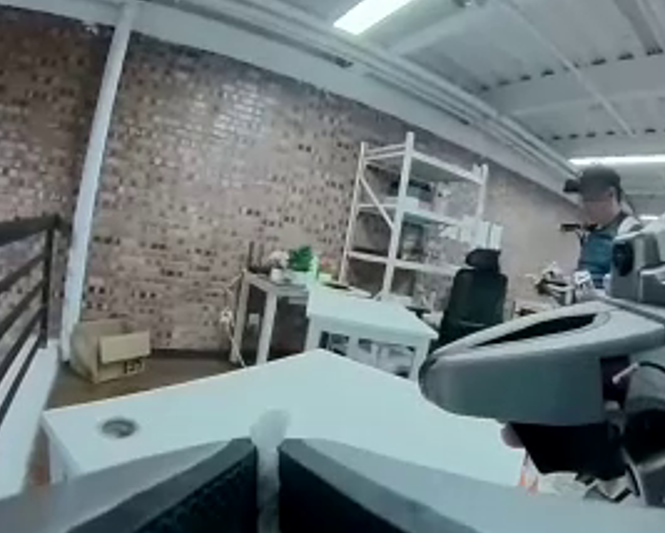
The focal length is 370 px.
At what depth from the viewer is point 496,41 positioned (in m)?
2.915

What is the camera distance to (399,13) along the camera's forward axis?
257.6 centimetres

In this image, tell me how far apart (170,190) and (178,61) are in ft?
3.149

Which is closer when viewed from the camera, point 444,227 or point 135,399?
point 135,399

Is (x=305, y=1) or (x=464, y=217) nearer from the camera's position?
(x=305, y=1)

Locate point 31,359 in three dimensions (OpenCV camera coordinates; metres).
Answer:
(-1.566, 0.508, 1.566)

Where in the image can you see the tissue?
(270, 454)

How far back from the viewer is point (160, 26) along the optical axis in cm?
221.6

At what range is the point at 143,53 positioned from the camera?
2.202m

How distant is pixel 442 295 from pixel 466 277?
1021 mm

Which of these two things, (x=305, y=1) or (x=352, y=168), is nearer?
(x=305, y=1)

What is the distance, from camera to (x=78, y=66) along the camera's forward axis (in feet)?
6.456

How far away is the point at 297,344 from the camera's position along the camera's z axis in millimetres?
3168

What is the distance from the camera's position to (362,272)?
349.5 cm

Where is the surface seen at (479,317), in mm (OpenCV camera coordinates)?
(1155, 396, 2915)

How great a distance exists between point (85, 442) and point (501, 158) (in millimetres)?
5009

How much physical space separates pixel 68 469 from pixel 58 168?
235.3 cm

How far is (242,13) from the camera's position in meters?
2.199
